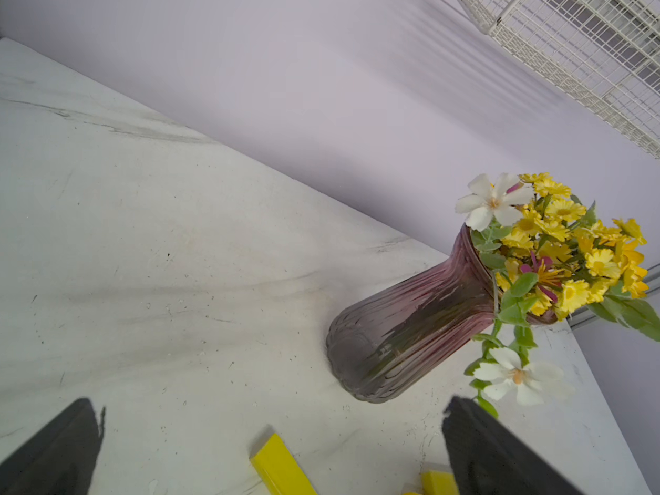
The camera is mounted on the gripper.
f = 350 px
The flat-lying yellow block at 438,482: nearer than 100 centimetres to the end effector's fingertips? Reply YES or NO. YES
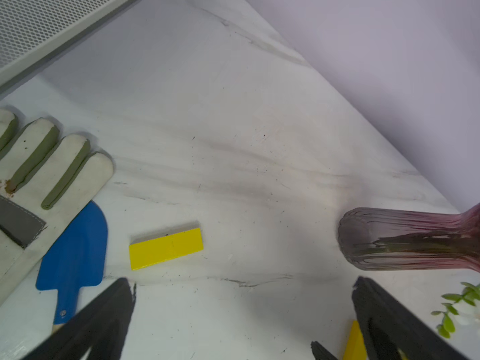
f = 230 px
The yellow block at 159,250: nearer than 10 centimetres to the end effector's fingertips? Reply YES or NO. NO
